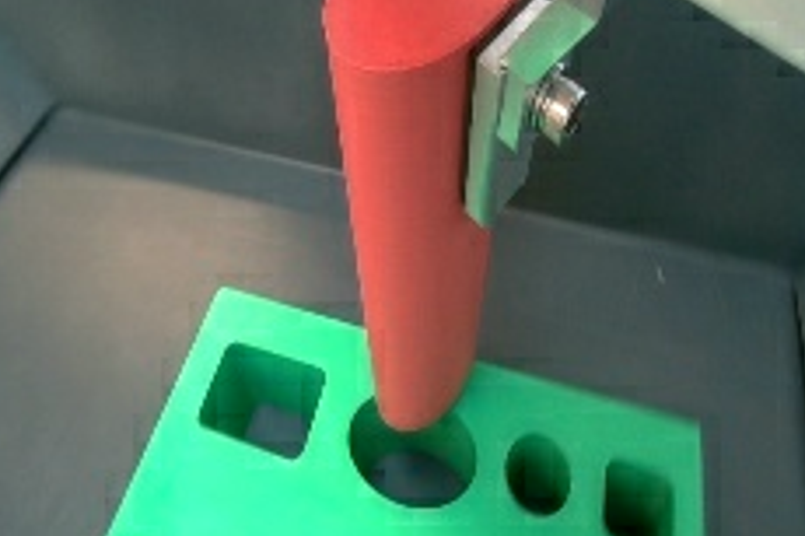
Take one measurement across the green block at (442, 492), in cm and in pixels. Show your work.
Actual span ≈ 23.9 cm
Edge pixels: (127, 492), (701, 492)
Span in pixels = 701 - 127 = 574 px
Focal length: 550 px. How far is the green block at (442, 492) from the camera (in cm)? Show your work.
Depth = focal length * actual span / span in pixels = 550 * 23.9 / 574 = 22.9 cm
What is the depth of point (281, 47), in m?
0.354
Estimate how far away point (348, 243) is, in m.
0.356
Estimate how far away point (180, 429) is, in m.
0.246
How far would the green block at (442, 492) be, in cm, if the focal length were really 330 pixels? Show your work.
Depth = focal length * actual span / span in pixels = 330 * 23.9 / 574 = 13.7 cm
